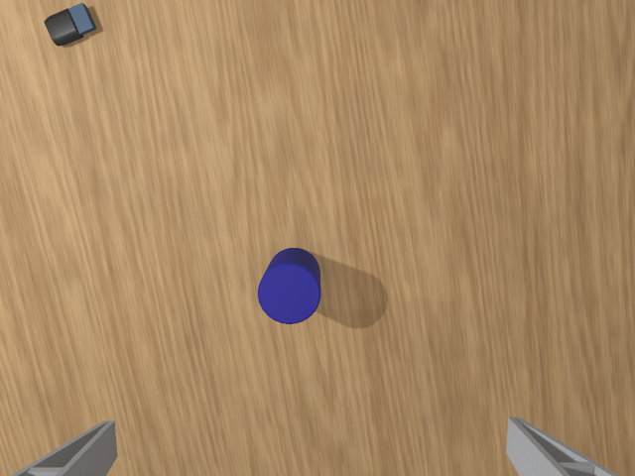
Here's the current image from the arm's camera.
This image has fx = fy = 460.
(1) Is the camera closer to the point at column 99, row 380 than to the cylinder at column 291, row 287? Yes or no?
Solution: no
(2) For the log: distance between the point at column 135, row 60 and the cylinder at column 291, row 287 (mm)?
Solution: 251
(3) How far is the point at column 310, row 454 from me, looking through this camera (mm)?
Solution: 469
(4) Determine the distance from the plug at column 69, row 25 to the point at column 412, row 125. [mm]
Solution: 314
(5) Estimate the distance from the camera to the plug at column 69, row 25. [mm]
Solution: 398
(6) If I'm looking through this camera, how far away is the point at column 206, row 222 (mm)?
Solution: 436
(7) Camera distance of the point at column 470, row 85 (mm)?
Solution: 418
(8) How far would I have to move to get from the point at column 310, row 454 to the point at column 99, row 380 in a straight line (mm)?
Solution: 225
